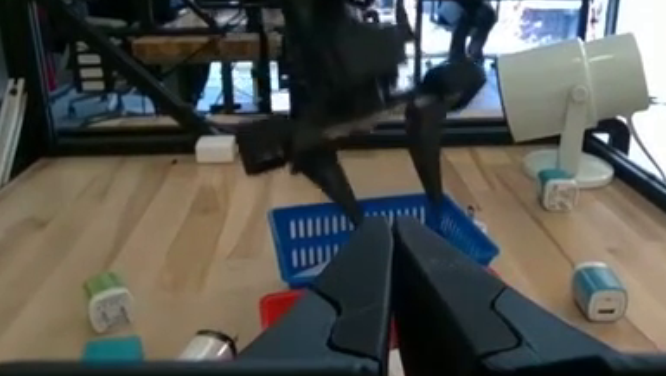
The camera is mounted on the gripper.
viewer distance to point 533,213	58cm
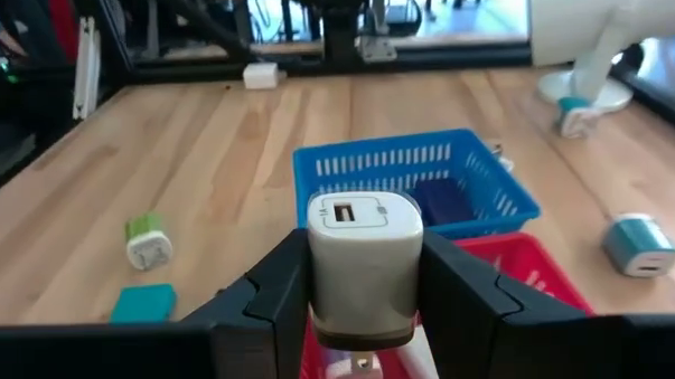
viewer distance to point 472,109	46cm
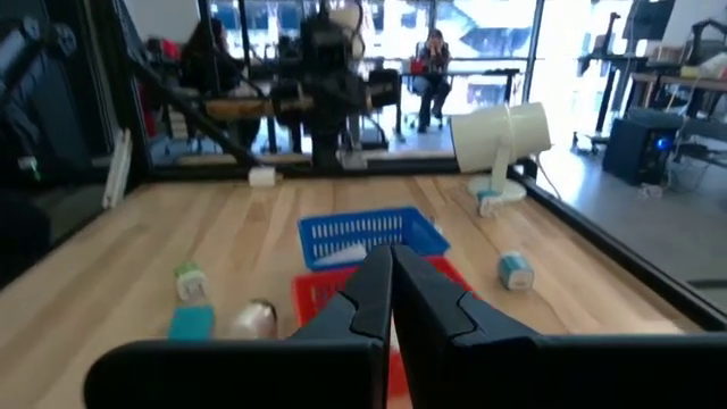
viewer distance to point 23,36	72cm
